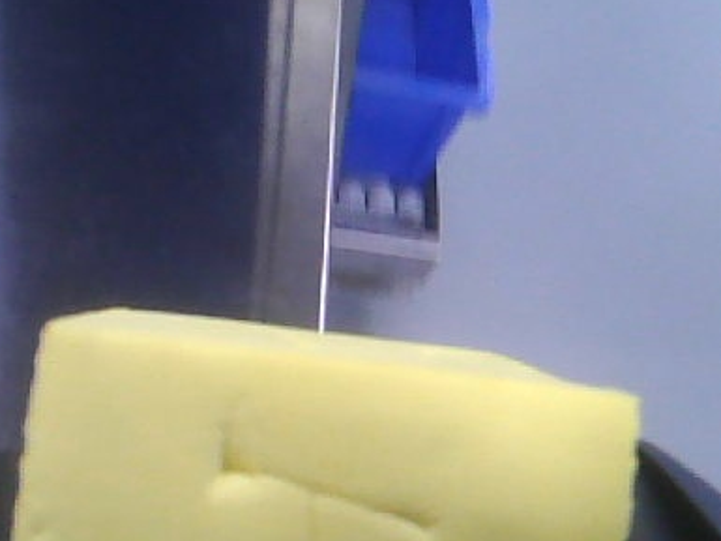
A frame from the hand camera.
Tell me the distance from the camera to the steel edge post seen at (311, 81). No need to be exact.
~15 inches
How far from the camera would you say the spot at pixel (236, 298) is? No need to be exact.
~13 inches
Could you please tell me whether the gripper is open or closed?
I'm afraid that can't be told from this photo, as the gripper's fingers aren't clearly visible.
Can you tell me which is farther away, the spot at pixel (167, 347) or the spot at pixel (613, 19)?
the spot at pixel (613, 19)
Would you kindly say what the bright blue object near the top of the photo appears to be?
It appears to be a blue plastic bin or tray.
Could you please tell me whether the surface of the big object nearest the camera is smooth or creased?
Its surface has visible creases or cuts in it.
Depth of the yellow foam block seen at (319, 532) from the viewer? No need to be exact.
~3 inches
